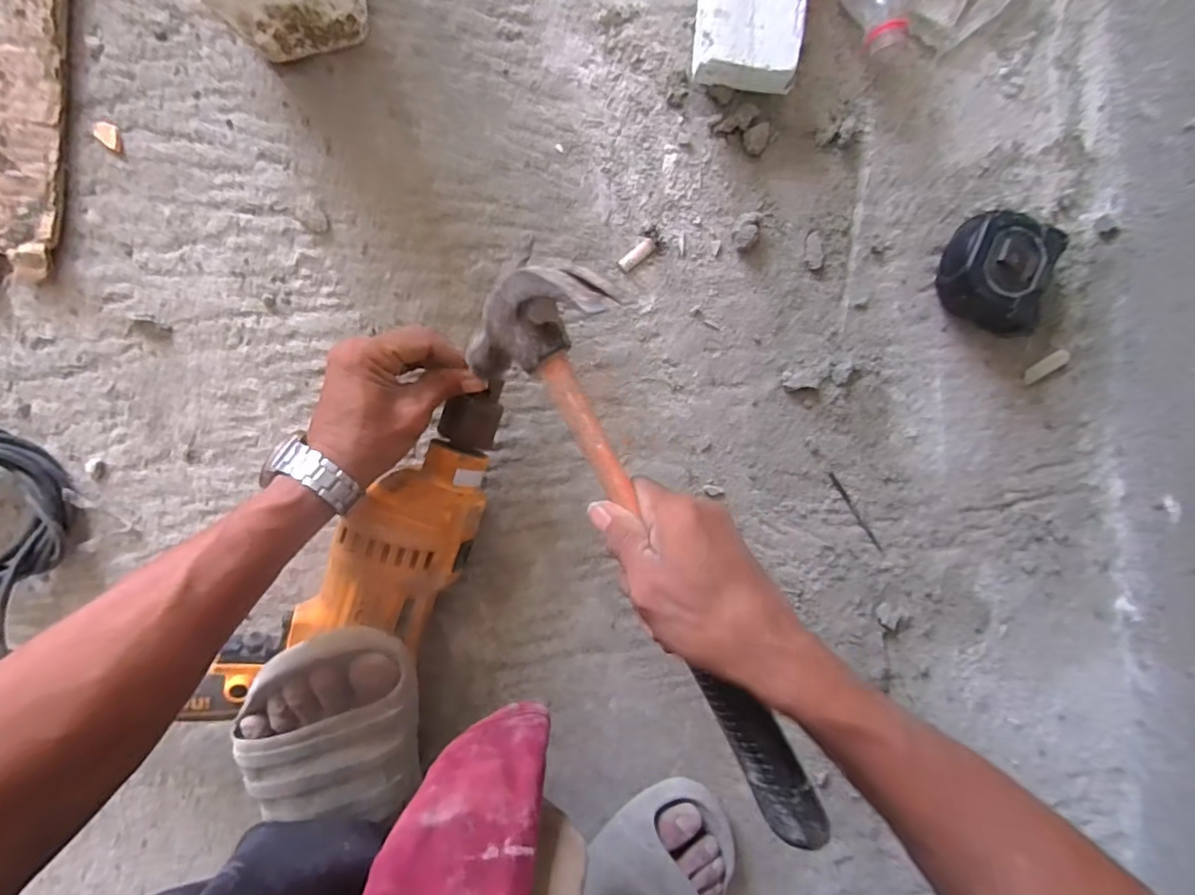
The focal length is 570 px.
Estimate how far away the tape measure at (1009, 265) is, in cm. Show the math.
Edges: (1019, 212), (975, 325)
True size ≈ 9.7 cm
Size in the image = √((1019 − 975)² + (325 − 212)²) = 121 px
Distance from the camera = focal length × true size ÷ size in the image = 570 × 9.7 ÷ 121 = 45.7 cm
